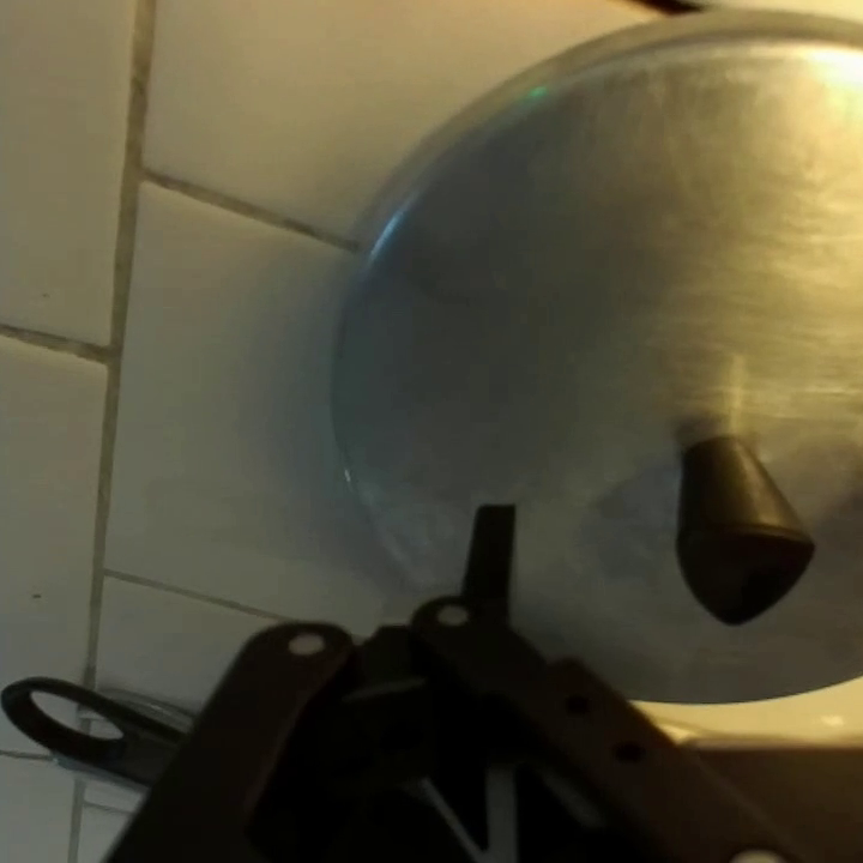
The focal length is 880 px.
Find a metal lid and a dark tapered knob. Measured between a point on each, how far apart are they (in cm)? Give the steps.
Metal lid: pixel (740, 264), depth ≈ 14.6 cm
Dark tapered knob: pixel (740, 526), depth ≈ 13.5 cm
Offset in the image plane ≈ 4.3 cm
Depth offset = 14.6 - 13.5 = 1.1 cm
Total distance = sqrt(offset in the image plane^2 + depth offset^2) = sqrt(4.3^2 + 1.1^2) = 4.4 cm
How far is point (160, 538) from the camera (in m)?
0.221
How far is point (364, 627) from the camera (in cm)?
23.8
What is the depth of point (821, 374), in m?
0.156
